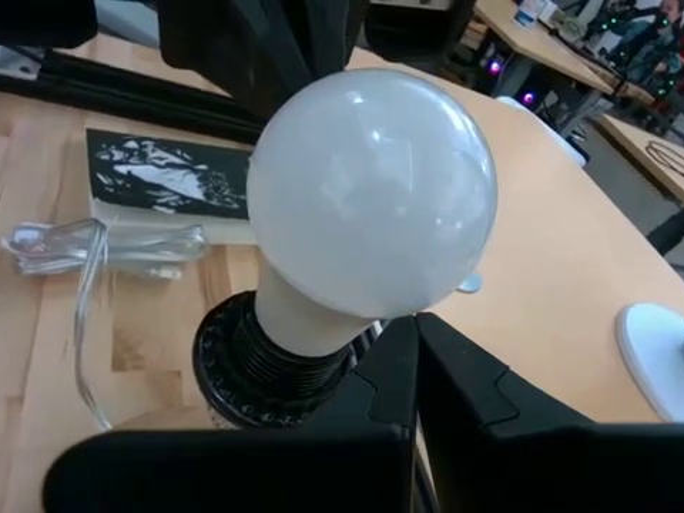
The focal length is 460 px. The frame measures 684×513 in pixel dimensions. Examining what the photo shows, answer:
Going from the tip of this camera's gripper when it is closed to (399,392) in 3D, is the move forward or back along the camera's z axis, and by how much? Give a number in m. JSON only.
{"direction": "back", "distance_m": 0.040}

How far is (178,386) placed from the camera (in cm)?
34.1

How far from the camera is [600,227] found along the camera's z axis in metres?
0.89

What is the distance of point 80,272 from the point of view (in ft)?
1.23

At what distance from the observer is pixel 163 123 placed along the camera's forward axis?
0.54 metres

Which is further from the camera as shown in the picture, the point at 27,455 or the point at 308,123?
the point at 27,455

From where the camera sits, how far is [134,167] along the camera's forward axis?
0.45m

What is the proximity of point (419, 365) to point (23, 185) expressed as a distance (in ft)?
1.43

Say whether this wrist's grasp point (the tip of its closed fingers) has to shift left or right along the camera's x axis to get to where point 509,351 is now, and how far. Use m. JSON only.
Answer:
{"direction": "right", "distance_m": 0.170}

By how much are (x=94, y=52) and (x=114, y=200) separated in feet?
0.97

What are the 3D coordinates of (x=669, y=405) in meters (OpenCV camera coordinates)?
(0.399, 0.182, 0.532)

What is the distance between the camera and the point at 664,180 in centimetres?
122.0

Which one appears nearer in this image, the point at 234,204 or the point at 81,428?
the point at 81,428

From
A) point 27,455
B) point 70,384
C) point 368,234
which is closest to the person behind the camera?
point 368,234

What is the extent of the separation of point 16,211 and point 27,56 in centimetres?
21.0

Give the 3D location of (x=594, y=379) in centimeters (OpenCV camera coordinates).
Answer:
(30.7, 15.0, 53.8)

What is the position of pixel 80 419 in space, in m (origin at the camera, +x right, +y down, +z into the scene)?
(-0.162, 0.102, 0.303)

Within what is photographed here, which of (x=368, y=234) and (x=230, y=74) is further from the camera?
(x=230, y=74)

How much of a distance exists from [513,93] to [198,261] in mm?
2441

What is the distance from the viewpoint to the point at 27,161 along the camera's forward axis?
0.43 meters

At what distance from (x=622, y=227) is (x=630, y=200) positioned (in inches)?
110.19

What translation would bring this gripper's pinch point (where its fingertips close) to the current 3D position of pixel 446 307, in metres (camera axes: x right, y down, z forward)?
(0.100, 0.039, 0.413)

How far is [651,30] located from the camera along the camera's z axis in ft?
10.13

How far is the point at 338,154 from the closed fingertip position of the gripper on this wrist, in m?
0.05

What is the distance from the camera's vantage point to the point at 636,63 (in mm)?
2867

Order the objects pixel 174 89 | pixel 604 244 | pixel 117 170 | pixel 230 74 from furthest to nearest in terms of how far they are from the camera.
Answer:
pixel 604 244, pixel 174 89, pixel 117 170, pixel 230 74

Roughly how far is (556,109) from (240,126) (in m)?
2.92
